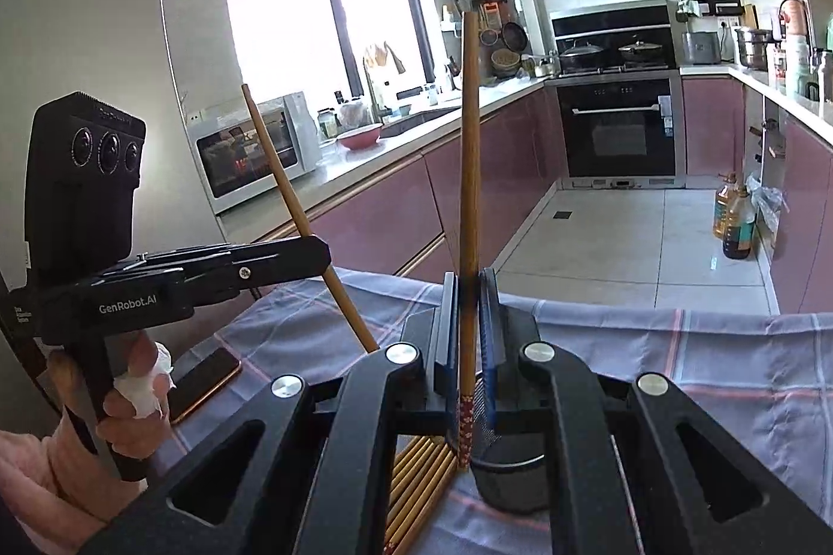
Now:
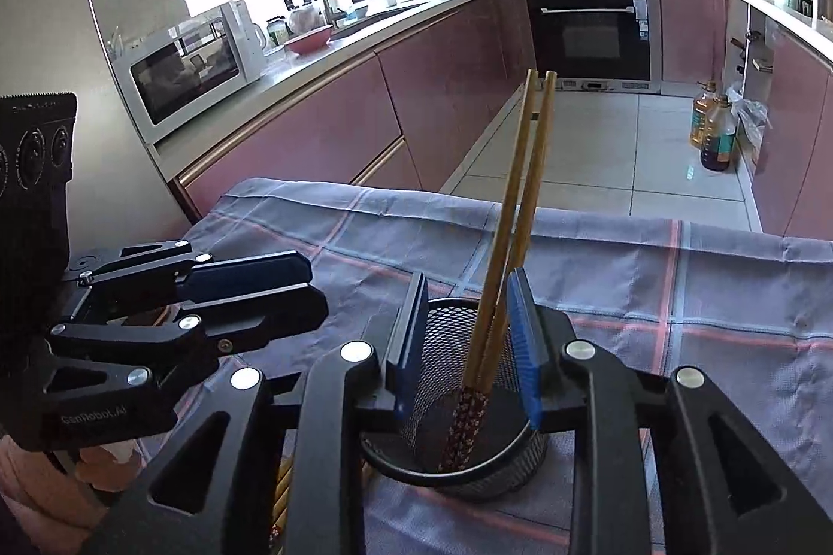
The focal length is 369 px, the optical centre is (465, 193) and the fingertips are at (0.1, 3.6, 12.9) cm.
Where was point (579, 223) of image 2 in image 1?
[604, 314]
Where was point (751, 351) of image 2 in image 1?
[735, 401]
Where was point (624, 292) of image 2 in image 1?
[636, 364]
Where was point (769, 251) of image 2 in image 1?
[754, 327]
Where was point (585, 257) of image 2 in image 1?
[607, 340]
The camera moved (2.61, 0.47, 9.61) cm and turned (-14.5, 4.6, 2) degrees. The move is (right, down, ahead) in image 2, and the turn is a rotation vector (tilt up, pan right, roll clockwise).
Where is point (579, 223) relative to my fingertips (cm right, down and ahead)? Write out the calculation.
In image 1: (604, 314)
Lens distortion: too large to triangulate
Depth: about 30.7 cm
Right of the camera: about 9.9 cm
Down from the camera: about 2.6 cm
Offset = (right, down, depth) - fingertips = (9.9, 2.6, 30.7) - (0.1, 3.6, 12.9) = (9.8, -1.0, 17.8) cm
Is that point where the fingertips would close? no
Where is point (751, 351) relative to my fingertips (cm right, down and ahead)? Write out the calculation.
In image 1: (735, 401)
Lens distortion: too large to triangulate
Depth: about 17.5 cm
Right of the camera: about 19.3 cm
Down from the camera: about 10.7 cm
Offset = (right, down, depth) - fingertips = (19.3, 10.7, 17.5) - (0.1, 3.6, 12.9) = (19.2, 7.1, 4.6) cm
Is that point where the fingertips would close? no
